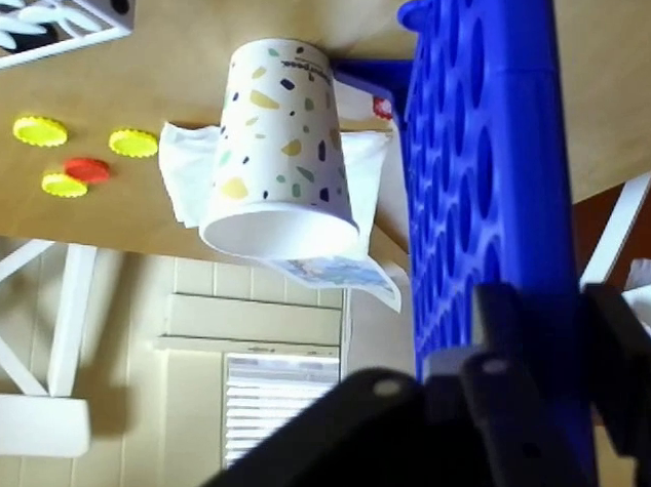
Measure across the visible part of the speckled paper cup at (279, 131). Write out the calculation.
Actual span: about 13.0 cm
Edges: (279, 39), (279, 258)
Span in pixels = 258 - 39 = 219 px
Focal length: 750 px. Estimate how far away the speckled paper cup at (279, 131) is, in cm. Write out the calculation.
Depth = focal length * actual span / span in pixels = 750 * 13.0 / 219 = 44.5 cm
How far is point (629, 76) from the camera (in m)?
0.48
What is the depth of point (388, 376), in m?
0.12
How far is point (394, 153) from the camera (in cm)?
58.1
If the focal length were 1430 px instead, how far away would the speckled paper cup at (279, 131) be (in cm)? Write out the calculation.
Depth = focal length * actual span / span in pixels = 1430 * 13.0 / 219 = 84.9 cm
